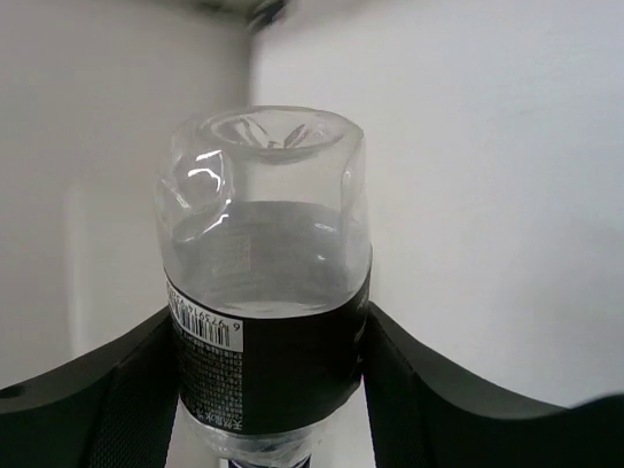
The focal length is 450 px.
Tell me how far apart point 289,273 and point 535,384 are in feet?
0.94

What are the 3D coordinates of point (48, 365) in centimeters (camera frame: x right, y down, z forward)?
(-45.1, 22.4, 73.6)

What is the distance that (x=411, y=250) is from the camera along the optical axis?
0.43 metres

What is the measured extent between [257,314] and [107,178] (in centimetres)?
70.5

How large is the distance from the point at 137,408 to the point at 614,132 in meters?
0.30

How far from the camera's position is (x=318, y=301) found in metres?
0.11

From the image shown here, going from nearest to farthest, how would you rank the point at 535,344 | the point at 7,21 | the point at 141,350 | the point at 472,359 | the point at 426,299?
the point at 141,350, the point at 535,344, the point at 472,359, the point at 426,299, the point at 7,21

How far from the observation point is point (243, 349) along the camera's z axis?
0.340 ft

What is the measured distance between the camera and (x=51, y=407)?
0.06 meters

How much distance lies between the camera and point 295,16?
60.6 centimetres

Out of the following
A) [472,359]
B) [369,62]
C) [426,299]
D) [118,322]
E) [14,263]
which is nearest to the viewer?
[472,359]

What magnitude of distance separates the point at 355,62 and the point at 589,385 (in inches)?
14.83

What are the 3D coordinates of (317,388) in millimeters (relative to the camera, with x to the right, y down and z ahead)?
(1, 39, 112)

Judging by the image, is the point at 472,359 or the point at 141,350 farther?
the point at 472,359

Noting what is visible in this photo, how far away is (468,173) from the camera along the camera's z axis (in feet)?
1.22

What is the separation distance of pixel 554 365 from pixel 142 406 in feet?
0.99

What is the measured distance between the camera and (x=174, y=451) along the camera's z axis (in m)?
0.93

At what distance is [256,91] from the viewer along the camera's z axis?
728 millimetres

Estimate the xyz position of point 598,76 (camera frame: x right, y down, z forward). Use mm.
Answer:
(176, -97, 285)

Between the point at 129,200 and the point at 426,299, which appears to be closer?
the point at 426,299

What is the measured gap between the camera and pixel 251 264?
4.25 inches

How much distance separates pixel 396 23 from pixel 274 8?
0.934 feet
